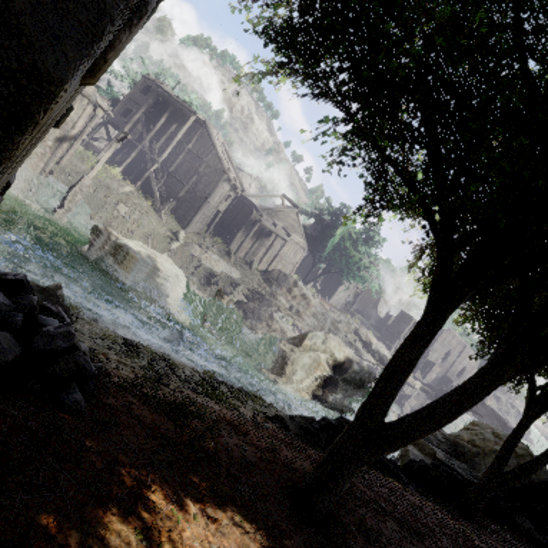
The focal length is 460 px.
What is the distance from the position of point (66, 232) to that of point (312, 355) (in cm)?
1477

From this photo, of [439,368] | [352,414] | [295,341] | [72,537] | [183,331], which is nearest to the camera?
[72,537]

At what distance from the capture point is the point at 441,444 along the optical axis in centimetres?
2286

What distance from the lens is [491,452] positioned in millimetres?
21887

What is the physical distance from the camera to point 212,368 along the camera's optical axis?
15.6 m

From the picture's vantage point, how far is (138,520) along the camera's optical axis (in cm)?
430

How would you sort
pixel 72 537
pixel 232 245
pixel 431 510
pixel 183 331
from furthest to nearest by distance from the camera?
pixel 232 245 → pixel 183 331 → pixel 431 510 → pixel 72 537

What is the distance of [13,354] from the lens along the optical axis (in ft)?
16.7

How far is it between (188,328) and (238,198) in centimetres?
3307

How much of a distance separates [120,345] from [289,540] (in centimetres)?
638

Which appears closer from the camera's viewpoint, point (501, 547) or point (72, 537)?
point (72, 537)

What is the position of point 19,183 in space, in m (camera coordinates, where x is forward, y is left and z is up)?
(24.31, 13.62, 4.84)

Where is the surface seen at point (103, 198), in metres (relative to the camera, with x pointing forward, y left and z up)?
(34.04, 12.74, 5.71)

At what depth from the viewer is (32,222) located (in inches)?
815

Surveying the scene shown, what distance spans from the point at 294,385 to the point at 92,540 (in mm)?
23068

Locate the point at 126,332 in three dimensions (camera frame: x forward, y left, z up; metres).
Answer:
(13.02, 4.16, -1.64)

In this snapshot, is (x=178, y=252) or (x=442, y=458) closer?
(x=442, y=458)

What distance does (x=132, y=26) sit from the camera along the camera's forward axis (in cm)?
164

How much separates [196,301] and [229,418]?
1558 centimetres

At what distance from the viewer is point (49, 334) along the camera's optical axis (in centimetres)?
553

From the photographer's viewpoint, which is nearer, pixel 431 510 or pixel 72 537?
pixel 72 537

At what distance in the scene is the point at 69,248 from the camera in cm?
2091

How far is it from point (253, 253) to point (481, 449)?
1326 inches
